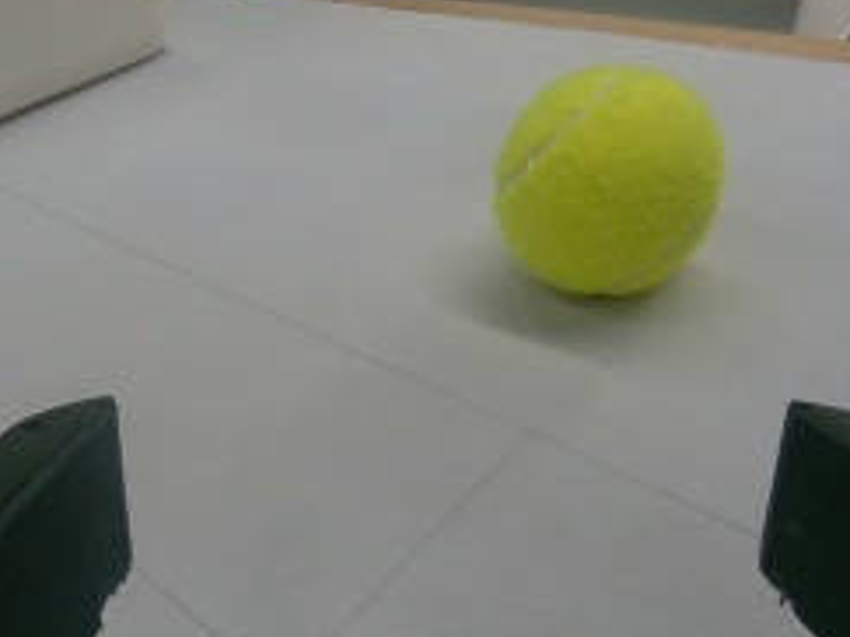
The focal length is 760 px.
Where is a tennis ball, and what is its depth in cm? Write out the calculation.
Pixel: (613, 145)
Edges: (498, 180), (722, 180)
Size in pixels = 722 − 498 = 224 px
Real size ≈ 6.2 cm
Distance from the camera = focal length × real size ÷ size in pixels = 760 × 6.2 ÷ 224 = 21.0 cm
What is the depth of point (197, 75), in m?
0.451
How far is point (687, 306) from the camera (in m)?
0.237
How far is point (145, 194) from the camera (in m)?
0.337
